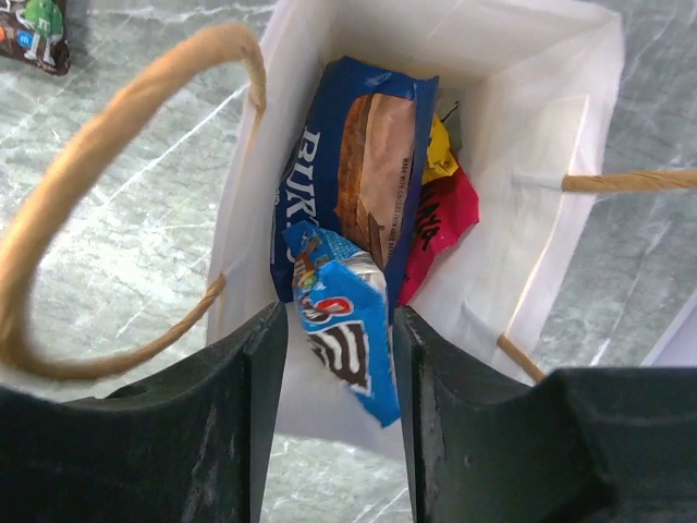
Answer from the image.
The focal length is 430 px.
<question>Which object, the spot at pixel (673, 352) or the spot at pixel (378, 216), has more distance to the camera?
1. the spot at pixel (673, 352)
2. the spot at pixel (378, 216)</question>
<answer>1</answer>
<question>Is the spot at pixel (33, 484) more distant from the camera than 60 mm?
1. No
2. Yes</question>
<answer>1</answer>
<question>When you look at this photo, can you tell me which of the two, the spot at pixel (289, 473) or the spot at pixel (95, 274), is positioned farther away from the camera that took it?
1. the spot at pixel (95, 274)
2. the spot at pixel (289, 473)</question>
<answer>2</answer>
